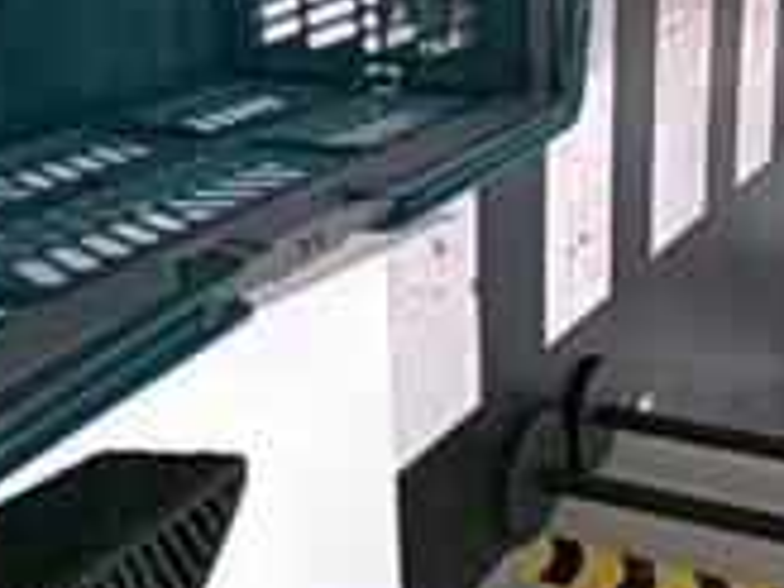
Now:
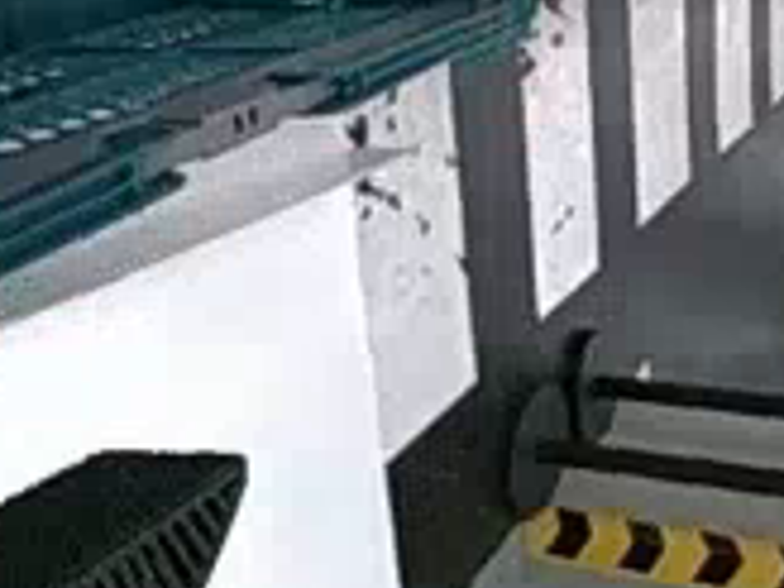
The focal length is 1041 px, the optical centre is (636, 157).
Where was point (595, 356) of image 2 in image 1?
[600, 384]
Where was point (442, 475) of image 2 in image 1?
[441, 496]
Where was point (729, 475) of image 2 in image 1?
[727, 516]
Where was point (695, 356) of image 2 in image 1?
[698, 388]
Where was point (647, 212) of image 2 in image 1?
[661, 242]
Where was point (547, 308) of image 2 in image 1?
[555, 333]
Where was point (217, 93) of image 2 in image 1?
[284, 207]
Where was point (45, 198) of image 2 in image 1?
[120, 344]
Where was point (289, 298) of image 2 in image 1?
[318, 359]
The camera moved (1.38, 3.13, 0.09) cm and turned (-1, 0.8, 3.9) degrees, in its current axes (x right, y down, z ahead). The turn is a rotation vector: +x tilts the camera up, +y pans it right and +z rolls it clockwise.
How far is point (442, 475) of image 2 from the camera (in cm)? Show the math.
In image 1: (441, 496)
Lens distortion: small
With the camera's turn undone = (441, 496) rotated by (1, -0.8, -3.9) degrees = (450, 490)
Parallax in y = 490 - 475 = 15 px
Pixels from centre = 490 - 157 = 333 px
Depth = (focal length · move down - pixels from centre · move ahead) / parallax = (1041 · 3.13 - 333 · 0.09) / 15 = (3258.33 - 29.97) / 15 = 3228.36 / 15 = 215.2 cm
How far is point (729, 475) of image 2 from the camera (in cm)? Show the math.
In image 1: (727, 516)
Lens distortion: small
With the camera's turn undone = (727, 516) rotated by (1, -0.8, -3.9) degrees = (735, 489)
Parallax in y = 489 - 475 = 14 px
Pixels from centre = 489 - 157 = 332 px
Depth = (focal length · move down - pixels from centre · move ahead) / parallax = (1041 · 3.13 - 332 · 0.09) / 14 = (3258.33 - 29.88) / 14 = 3228.45 / 14 = 230.6 cm
